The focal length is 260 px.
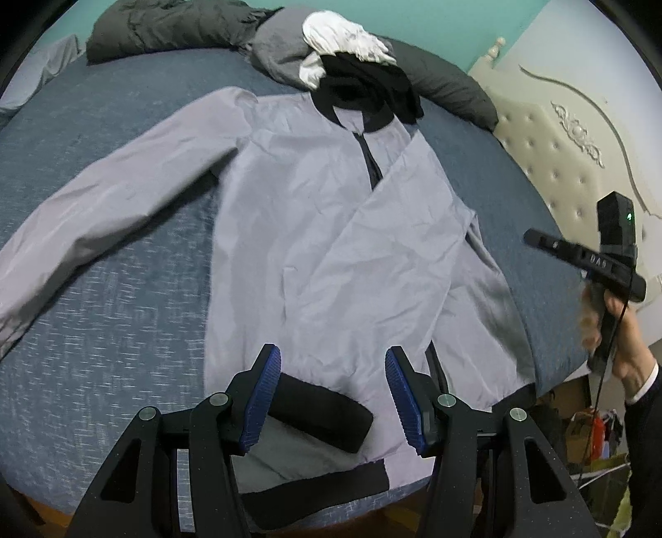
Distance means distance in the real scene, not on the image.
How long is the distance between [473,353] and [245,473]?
0.30m

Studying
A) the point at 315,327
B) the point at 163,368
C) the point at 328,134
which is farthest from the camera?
the point at 328,134

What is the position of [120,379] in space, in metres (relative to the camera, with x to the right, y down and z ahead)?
(-0.187, 0.085, 0.160)

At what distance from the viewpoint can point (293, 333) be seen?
0.780 ft

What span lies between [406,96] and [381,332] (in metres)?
0.64

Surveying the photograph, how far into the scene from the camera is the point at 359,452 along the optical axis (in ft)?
0.65

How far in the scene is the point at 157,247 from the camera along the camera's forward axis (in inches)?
8.82

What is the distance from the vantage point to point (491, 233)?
1.645ft

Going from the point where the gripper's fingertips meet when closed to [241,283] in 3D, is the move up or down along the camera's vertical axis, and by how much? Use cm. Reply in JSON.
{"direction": "up", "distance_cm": 3.5}

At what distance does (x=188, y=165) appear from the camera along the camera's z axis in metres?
0.24

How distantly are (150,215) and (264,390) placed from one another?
230mm

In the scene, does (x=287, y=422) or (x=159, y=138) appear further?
(x=159, y=138)

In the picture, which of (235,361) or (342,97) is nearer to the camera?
(235,361)

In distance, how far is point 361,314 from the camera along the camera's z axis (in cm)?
27.6

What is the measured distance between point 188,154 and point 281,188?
0.419 ft

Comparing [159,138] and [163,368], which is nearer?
[163,368]

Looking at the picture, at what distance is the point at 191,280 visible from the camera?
0.747ft

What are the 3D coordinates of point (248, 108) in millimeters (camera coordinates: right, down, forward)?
(-131, -277, 324)

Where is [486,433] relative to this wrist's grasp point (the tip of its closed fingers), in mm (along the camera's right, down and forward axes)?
(51, 14, -69)

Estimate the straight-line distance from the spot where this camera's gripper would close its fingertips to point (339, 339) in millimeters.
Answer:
125

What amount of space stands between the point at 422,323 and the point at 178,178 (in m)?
0.33

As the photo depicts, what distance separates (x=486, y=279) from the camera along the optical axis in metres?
0.38

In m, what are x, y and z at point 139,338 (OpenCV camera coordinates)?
(-0.175, 0.050, 0.183)

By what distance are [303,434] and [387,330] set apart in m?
0.14

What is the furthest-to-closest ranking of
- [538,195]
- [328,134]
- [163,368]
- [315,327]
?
[538,195]
[328,134]
[315,327]
[163,368]

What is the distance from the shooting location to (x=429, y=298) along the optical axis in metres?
0.32

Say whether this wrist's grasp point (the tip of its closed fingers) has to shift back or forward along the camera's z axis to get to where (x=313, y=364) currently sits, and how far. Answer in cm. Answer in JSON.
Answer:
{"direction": "forward", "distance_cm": 10.2}
